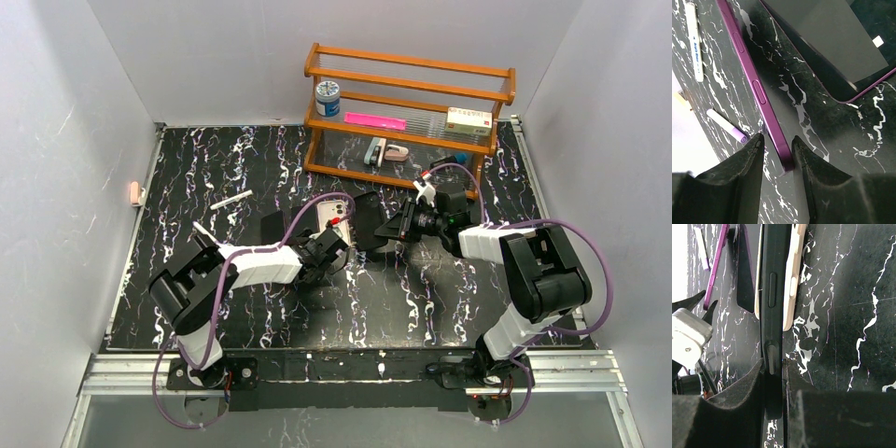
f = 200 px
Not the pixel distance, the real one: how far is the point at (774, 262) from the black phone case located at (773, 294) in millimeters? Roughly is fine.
15 mm
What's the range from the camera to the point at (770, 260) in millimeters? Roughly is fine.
97 mm
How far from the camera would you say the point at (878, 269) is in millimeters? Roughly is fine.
146 mm
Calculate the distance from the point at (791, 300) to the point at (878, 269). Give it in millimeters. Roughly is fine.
94 mm
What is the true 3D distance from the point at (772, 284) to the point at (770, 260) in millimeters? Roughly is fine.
11 mm
